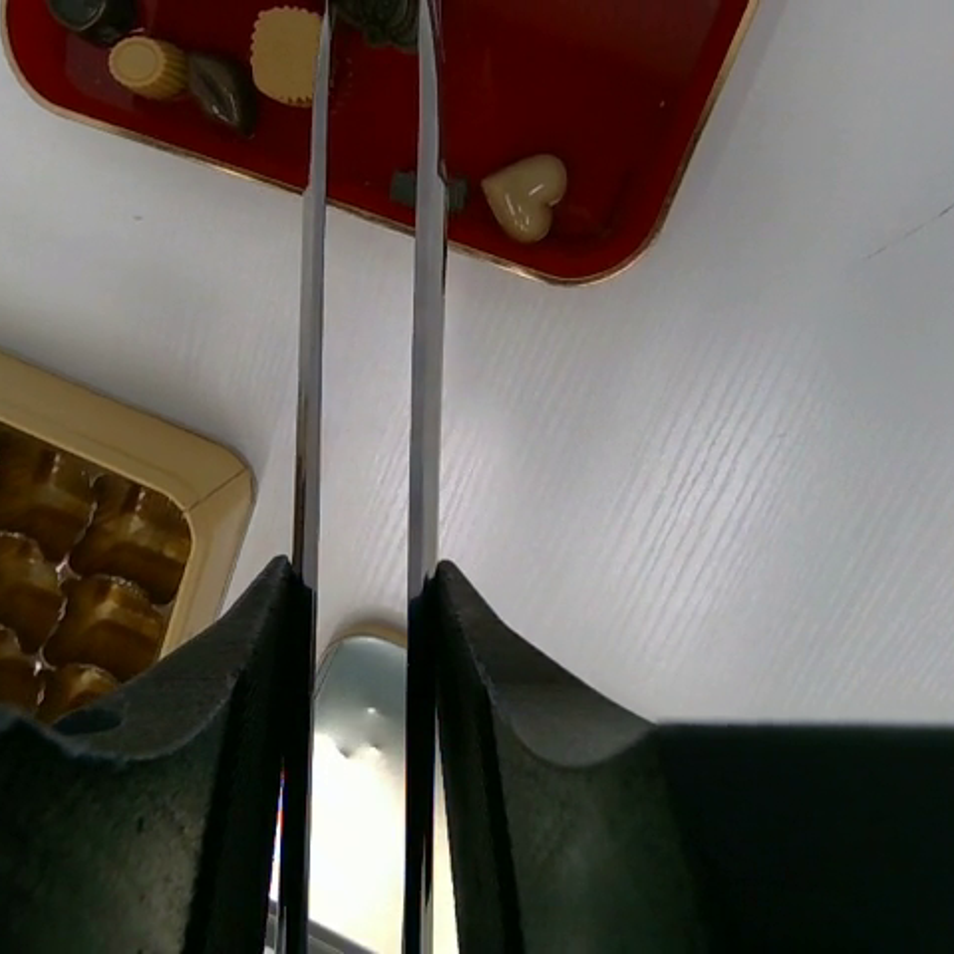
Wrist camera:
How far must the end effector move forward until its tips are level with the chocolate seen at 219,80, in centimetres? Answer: Approx. 19.2 centimetres.
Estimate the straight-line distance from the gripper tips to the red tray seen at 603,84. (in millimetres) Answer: Around 194 millimetres to the red tray seen at 603,84.
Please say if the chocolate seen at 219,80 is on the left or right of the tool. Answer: Left, that's it.
